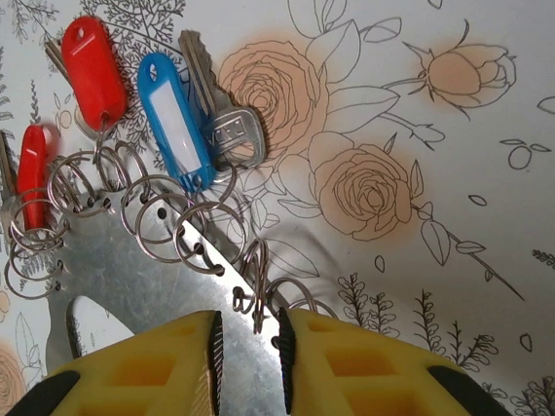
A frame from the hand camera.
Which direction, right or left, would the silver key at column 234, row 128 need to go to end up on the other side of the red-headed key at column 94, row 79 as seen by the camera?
left

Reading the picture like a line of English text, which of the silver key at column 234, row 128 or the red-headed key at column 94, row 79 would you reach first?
the red-headed key

